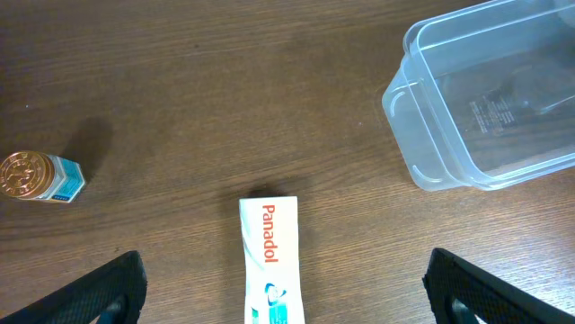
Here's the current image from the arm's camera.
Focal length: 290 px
**Question:** how far do I still have to push forward to be even with the gold lid
Options: 34 millimeters | 266 millimeters | 68 millimeters | 134 millimeters
**Answer:** 134 millimeters

